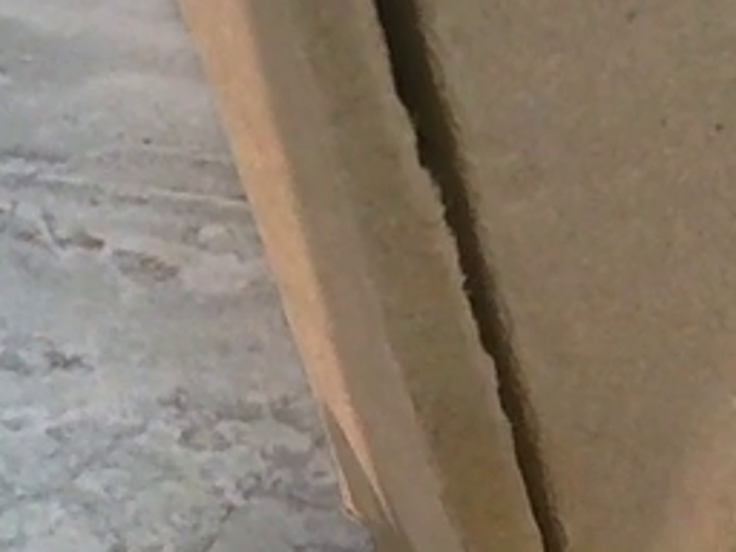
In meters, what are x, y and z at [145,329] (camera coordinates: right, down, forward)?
(-0.020, 0.005, 0.107)

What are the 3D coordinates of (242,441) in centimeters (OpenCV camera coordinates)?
(-1.2, 1.6, 11.1)

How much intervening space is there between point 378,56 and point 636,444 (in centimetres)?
3.3

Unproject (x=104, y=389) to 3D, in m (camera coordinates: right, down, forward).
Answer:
(-0.024, 0.011, 0.106)

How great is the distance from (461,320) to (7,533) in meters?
0.05

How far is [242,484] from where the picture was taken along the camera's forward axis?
11.1 centimetres

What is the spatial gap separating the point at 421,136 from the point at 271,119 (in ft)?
0.06

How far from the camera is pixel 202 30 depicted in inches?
3.94

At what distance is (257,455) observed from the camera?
0.365ft

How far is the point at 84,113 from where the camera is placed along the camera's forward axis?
0.10 meters

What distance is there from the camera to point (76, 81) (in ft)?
0.34

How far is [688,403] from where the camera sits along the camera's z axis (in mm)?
83

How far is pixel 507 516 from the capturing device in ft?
0.27

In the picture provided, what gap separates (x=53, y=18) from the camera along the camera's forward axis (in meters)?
0.10

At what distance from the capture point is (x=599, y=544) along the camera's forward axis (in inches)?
3.25
